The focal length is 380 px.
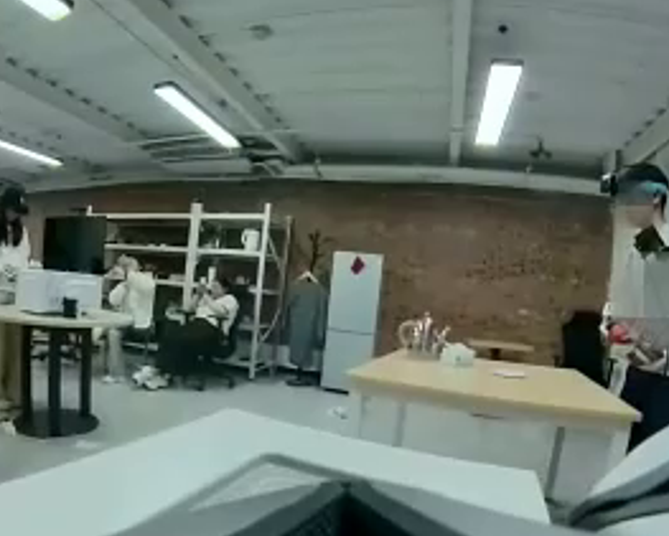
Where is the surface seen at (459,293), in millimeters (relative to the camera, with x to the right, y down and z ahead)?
(1216, 239, 3621)

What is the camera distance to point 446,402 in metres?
1.04

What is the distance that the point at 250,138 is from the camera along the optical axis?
12.792 ft

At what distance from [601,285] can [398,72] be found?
2718 millimetres

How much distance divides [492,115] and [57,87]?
3582mm

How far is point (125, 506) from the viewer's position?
1.013 ft

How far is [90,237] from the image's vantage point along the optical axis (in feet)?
11.75

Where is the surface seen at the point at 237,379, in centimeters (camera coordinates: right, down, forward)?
(-92.2, 105.0, 347.8)

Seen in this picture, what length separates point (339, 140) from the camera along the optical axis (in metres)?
3.89

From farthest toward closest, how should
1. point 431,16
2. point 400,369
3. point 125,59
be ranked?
point 125,59 > point 431,16 > point 400,369

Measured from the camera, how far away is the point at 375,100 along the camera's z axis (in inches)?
117.40

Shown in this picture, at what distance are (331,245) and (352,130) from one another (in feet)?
3.83

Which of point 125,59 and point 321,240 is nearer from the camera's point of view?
point 125,59

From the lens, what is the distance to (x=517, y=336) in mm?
3414

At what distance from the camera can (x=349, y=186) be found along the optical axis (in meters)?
4.03

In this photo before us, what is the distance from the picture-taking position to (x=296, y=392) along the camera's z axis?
327.9 cm

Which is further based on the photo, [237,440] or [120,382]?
[120,382]

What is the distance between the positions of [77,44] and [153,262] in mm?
2561

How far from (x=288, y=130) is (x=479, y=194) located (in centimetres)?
197.3

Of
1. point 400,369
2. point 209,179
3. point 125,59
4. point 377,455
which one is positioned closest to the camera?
point 377,455

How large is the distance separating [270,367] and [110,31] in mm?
3199

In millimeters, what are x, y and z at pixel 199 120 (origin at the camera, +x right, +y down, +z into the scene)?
(-1043, -1154, 2843)

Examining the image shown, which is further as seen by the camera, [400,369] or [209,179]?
[209,179]
